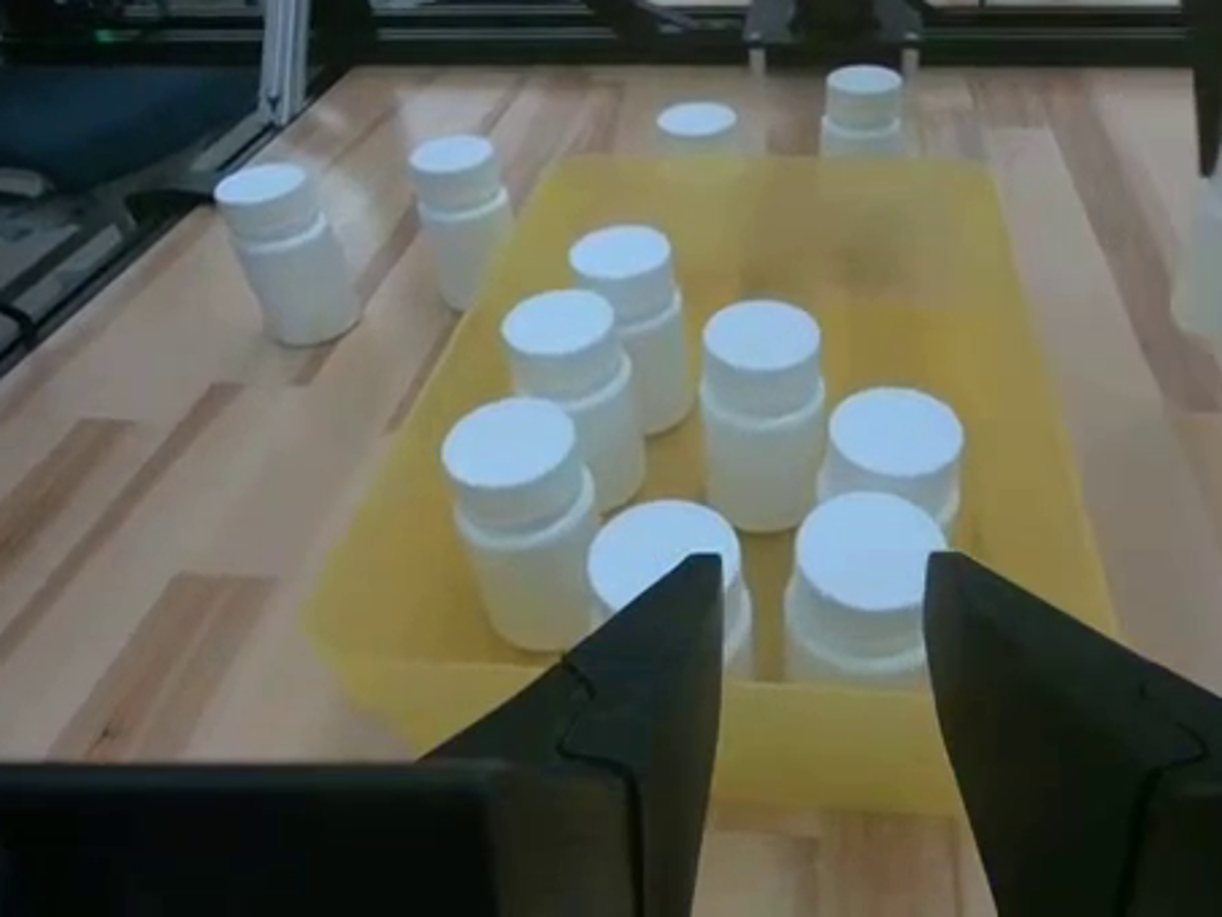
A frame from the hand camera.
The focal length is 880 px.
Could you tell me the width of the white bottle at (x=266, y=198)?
3.9 cm

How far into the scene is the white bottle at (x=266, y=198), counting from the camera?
35.1 cm

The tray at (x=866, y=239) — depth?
38.8 cm

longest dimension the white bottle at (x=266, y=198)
7.5 cm

